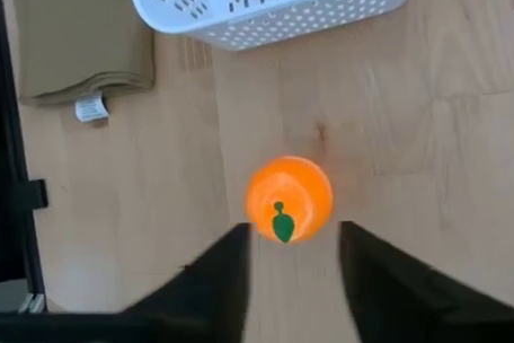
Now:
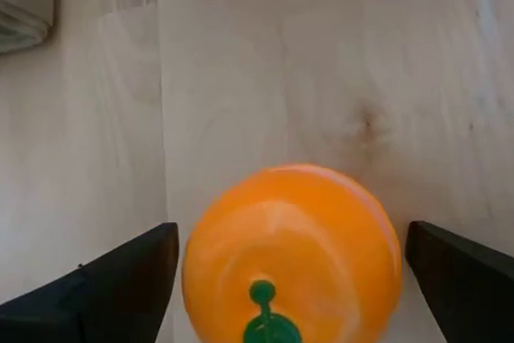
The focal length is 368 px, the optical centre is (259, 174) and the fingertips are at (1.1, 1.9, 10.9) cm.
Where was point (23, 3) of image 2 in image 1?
[142, 73]
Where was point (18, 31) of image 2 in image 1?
[137, 85]
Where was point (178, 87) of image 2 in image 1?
[227, 114]
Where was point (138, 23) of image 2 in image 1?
[202, 77]
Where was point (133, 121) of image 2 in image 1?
[202, 130]
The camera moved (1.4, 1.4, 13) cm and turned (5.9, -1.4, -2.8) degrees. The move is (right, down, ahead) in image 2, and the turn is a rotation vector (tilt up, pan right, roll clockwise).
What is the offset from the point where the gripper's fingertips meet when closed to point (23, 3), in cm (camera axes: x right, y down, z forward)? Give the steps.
In image 1: (142, 73)
Lens distortion: small
Without the rotation = (142, 73) rotated by (-5.9, 1.4, 2.8) degrees = (158, 108)
Parallax in x = 158 − 23 = 135 px
Pixels from centre = 158 − 259 = -101 px
Depth = (focal length × move right − pixels from centre × move ahead) / parallax = (368 × 1.4 − (-101) × 13) / 135 = (515.2 − (-1313)) / 135 = 1828.2 / 135 = 13.5 cm
Right of the camera = (x − centre x) × depth / focal length = (23 − 259) × 13.5 / 368 = -8.7 cm
Down from the camera = (y − centre y) × depth / focal length = (3 − 174) × 13.5 / 368 = -6.3 cm
Offset = (right, down, depth) − fingertips = (-8.7, -6.3, 13.5) − (1.1, 1.9, 10.9) = (-9.8, -8.2, 2.6) cm
Between the fingers? no
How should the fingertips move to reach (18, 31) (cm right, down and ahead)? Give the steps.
In image 1: (137, 85)
Lens distortion: small
Without the rotation = (137, 85) rotated by (-5.9, 1.4, 2.8) degrees = (153, 119)
Parallax in x = 153 − 18 = 135 px
Pixels from centre = 153 − 259 = -106 px
Depth = (focal length × move right − pixels from centre × move ahead) / parallax = (368 × 1.4 − (-106) × 13) / 135 = (515.2 − (-1378)) / 135 = 1893.2 / 135 = 14.0 cm
Right of the camera = (x − centre x) × depth / focal length = (18 − 259) × 14.0 / 368 = -9.2 cm
Down from the camera = (y − centre y) × depth / focal length = (31 − 174) × 14.0 / 368 = -5.4 cm
Offset = (right, down, depth) − fingertips = (-9.2, -5.4, 14.0) − (1.1, 1.9, 10.9) = (-10.3, -7.3, 3.1) cm
Between the fingers? no
